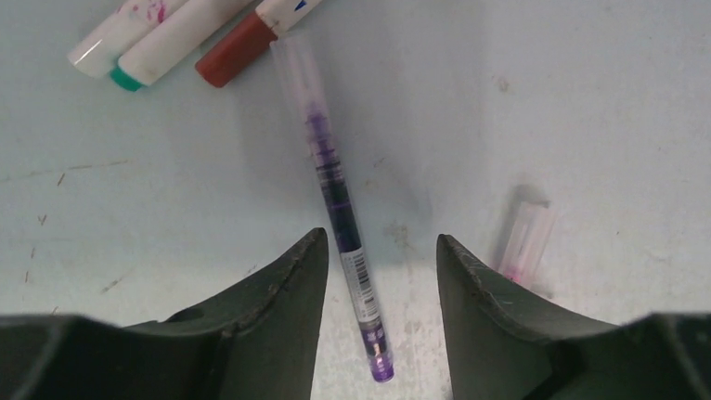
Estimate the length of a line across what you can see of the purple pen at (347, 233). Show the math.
Actual size ~ 14.3 cm
Opposite edges: (287, 35), (392, 376)
Apparent size = sqrt((392 - 287)**2 + (376 - 35)**2) = 357 px
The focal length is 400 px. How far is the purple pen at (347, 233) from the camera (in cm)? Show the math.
Depth = focal length * actual size / apparent size = 400 * 14.3 / 357 = 16.0 cm
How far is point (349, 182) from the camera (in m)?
0.159
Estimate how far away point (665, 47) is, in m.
0.149
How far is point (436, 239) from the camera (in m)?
0.163
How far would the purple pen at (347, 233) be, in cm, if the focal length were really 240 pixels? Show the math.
Depth = focal length * actual size / apparent size = 240 * 14.3 / 357 = 9.6 cm
